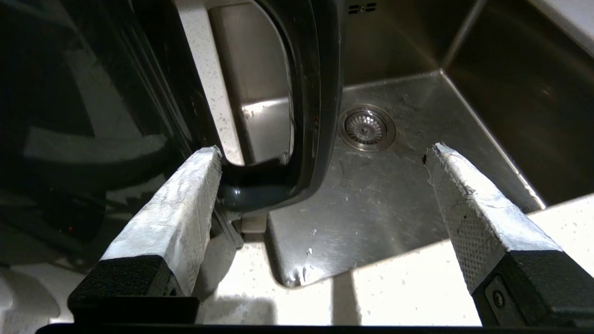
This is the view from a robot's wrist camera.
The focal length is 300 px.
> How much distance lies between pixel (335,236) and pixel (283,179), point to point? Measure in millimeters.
About 375 millimeters.
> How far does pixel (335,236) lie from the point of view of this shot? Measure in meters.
Somewhere near 0.495 meters.
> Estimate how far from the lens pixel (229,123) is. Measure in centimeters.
Its depth is about 31.2 centimeters.
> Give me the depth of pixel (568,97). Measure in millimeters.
That's 461 millimeters.
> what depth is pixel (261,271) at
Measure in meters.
Close to 0.236 meters.
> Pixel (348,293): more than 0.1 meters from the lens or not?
yes
